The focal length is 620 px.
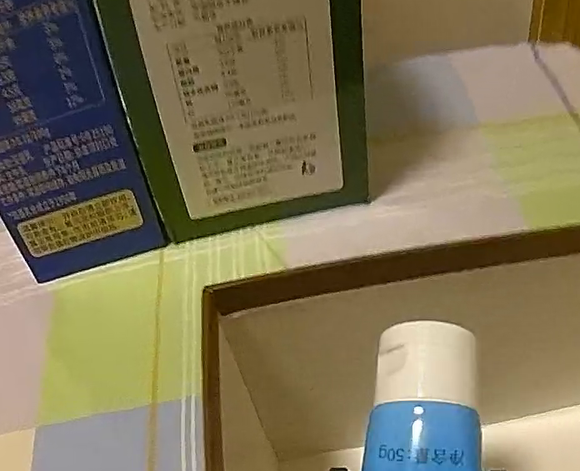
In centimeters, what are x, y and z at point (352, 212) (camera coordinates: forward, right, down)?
(37.4, 3.7, -1.4)

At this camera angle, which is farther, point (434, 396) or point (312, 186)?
point (312, 186)

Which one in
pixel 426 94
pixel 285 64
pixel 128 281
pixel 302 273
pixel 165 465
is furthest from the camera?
pixel 426 94

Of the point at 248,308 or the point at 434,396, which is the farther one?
the point at 248,308

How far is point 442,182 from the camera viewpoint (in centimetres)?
38.3

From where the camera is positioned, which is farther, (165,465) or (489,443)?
(165,465)

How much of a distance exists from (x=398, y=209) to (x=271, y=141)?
90 millimetres

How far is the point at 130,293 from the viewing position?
1.162ft

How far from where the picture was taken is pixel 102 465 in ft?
0.906

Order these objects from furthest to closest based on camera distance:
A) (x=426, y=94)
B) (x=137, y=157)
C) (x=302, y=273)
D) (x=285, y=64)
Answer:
1. (x=426, y=94)
2. (x=137, y=157)
3. (x=285, y=64)
4. (x=302, y=273)

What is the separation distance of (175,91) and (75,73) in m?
0.052

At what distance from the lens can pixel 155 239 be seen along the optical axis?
1.215ft

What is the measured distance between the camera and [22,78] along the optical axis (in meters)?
0.285

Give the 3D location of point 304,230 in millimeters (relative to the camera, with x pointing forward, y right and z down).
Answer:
(368, 8, -3)

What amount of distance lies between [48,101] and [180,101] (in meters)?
0.069

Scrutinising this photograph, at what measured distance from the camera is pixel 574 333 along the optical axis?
0.706 ft

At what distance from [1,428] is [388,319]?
8.93 inches

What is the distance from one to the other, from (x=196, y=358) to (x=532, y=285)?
182 mm

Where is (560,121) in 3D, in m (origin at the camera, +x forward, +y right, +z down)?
(0.420, 0.192, -0.089)

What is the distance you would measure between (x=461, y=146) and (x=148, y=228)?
0.689 ft

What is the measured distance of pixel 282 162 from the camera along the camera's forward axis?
0.349m

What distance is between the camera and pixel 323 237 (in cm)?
36.1

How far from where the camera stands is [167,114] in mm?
316
